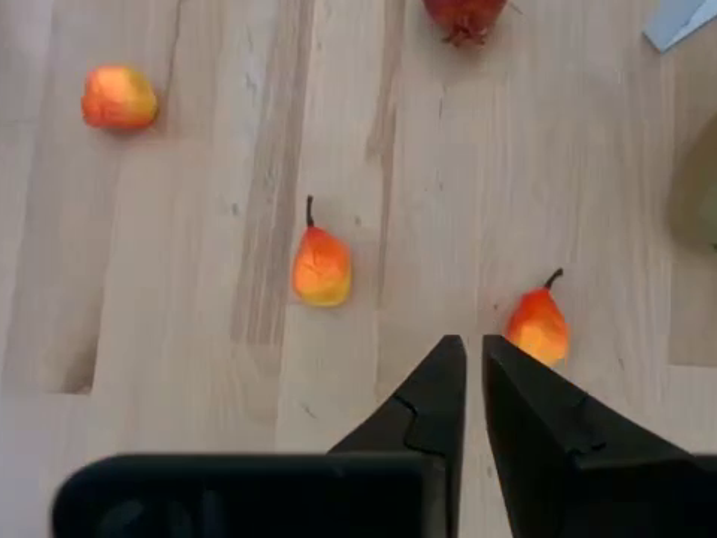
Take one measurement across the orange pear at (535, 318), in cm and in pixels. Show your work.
True span ≈ 2.5 cm
Opposite edges: (507, 322), (564, 316)
Span in pixels = sqrt((564 - 507)^2 + (322 - 316)^2) = 57 px
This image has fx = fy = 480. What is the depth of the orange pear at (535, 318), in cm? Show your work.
Distance from the camera = focal length * true span / span in pixels = 480 * 2.5 / 57 = 21.1 cm
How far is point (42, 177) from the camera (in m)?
0.248
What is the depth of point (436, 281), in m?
0.236
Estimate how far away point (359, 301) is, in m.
0.236
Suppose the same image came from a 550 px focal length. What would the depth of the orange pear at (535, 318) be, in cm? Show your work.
Distance from the camera = focal length * true span / span in pixels = 550 * 2.5 / 57 = 24.1 cm
